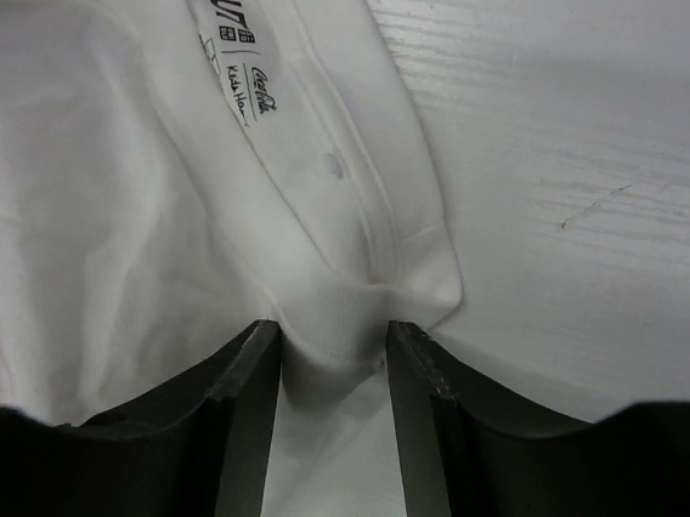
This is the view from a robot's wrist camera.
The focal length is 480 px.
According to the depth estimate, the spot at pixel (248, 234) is 14.7 cm from the camera.
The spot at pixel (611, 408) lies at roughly 14.4 cm from the camera.
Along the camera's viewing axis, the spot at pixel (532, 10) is 13.2 cm out.
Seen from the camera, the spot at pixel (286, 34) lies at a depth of 14.1 cm.
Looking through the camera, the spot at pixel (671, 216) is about 13.3 cm away.
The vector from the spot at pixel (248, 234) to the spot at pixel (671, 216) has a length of 12.0 cm.
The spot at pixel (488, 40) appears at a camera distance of 13.6 cm.
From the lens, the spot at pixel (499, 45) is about 13.6 cm away.
